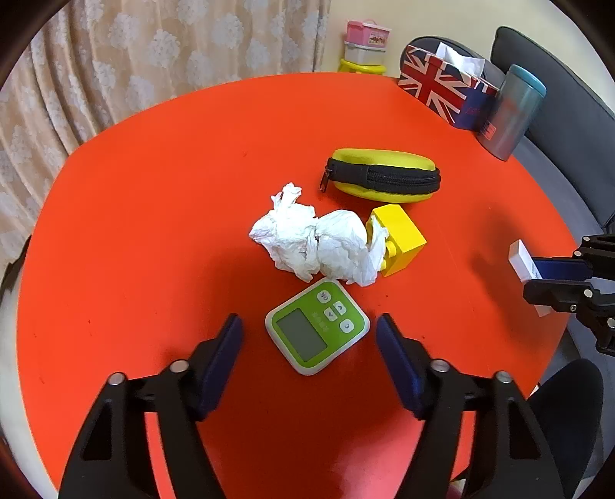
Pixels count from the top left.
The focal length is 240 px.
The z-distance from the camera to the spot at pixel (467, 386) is 0.061m.
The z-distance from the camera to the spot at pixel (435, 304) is 0.136m.
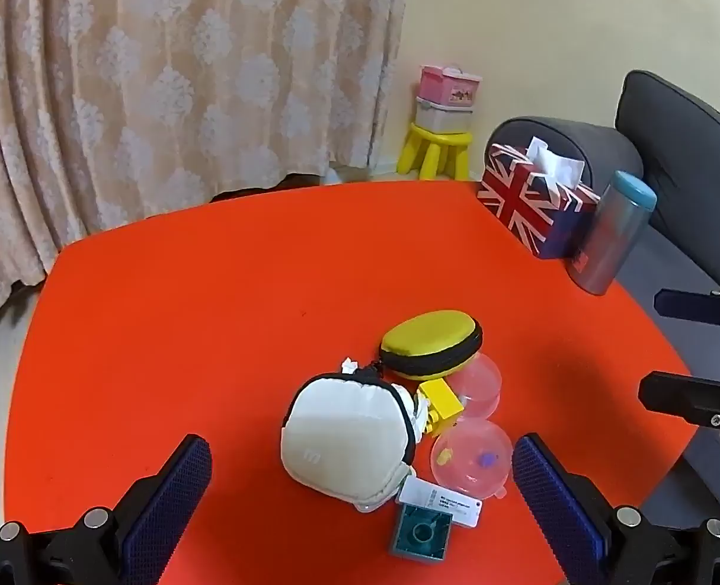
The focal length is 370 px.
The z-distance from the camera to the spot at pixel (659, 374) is 0.115m.
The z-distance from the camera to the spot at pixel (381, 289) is 0.365m.
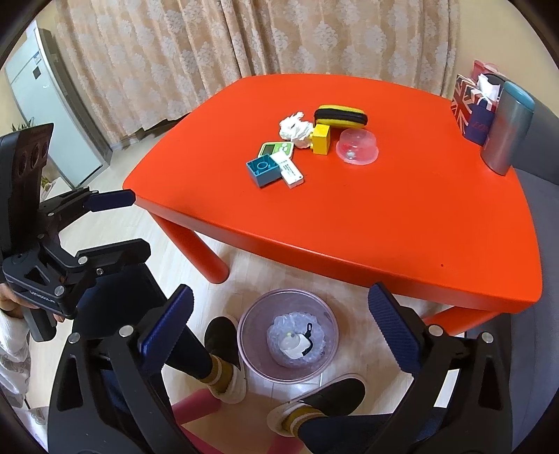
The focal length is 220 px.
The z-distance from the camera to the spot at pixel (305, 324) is 0.543m.
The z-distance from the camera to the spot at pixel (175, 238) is 0.489m.
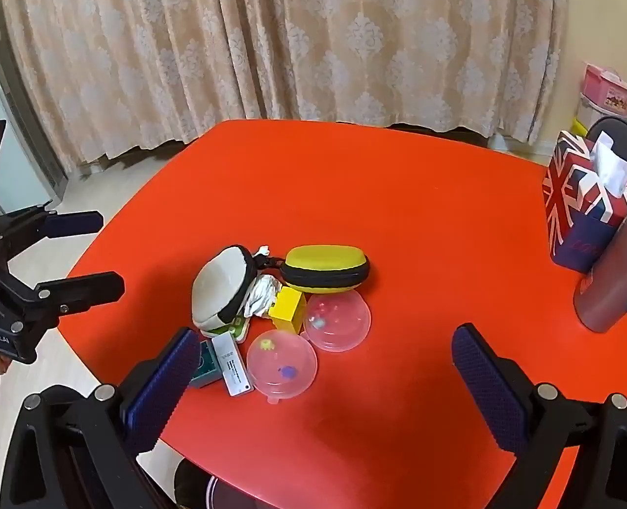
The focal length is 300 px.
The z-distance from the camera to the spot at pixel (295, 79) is 1.018m.
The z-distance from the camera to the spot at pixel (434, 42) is 0.831m.
